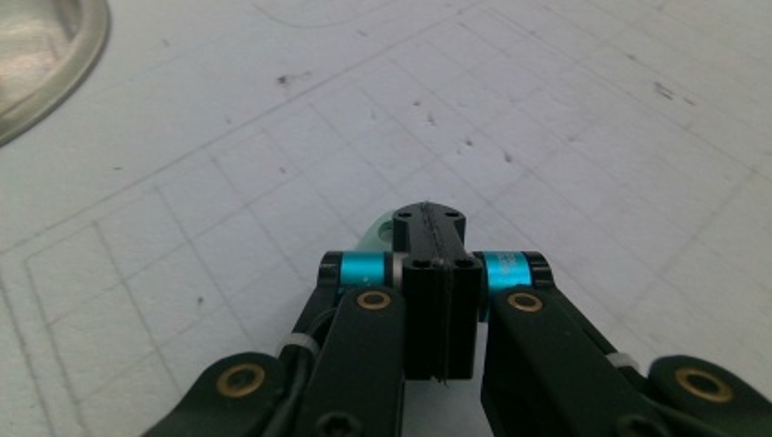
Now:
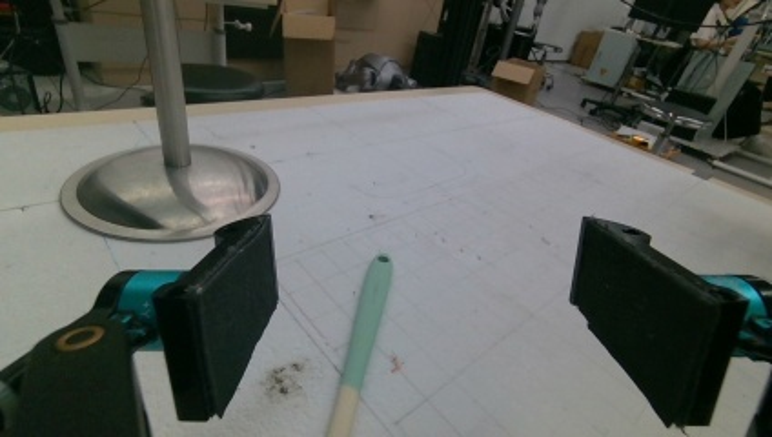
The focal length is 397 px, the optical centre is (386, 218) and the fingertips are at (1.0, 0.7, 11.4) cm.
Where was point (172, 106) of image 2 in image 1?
out of view
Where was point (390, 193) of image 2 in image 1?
[332, 16]
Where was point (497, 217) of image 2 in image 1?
[559, 45]
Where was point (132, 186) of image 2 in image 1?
out of view
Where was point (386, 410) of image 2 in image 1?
out of view
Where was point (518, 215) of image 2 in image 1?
[603, 34]
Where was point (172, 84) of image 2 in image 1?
out of view
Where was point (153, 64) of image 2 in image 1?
out of view
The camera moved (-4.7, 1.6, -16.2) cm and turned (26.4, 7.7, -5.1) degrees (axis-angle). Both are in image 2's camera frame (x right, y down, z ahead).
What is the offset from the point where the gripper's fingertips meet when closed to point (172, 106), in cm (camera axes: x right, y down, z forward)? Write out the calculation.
Match in image 1: out of view, so can't triangulate
Depth by eye: about 27.0 cm
Right of the camera: about -14.7 cm
Down from the camera: about -7.7 cm
From the fingertips = (right, down, depth) - fingertips = (-14.7, -7.7, 27.0) - (1.0, 0.7, 11.4) = (-15.7, -8.4, 15.6) cm
Between the fingers? no
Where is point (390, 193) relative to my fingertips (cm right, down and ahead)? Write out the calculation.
Match in image 1: (332, 16)
Lens distortion: small
Corrected for the turn = (332, 16) rotated by (-26.4, -7.7, 5.1) degrees = (294, 206)
Parallax in x = 294 - 390 = -96 px
Pixels from centre = 294 - 386 = -92 px
Depth = (focal length * move right - pixels from centre * move ahead) / parallax = (397 * (-4.7) - (-92) * (-16.2)) / (-96) = (-1865.9 - 1490.4) / (-96) = -3356.3 / (-96) = 35.0 cm
Right of the camera = (x - centre x) * depth / focal length = (390 - 386) * 35.0 / 397 = 0.4 cm
Down from the camera = (y - centre y) * depth / focal length = (193 - 218) * 35.0 / 397 = -2.2 cm
From the fingertips = (right, down, depth) - fingertips = (0.4, -2.2, 35.0) - (1.0, 0.7, 11.4) = (-0.6, -2.9, 23.6) cm
Between the fingers? no
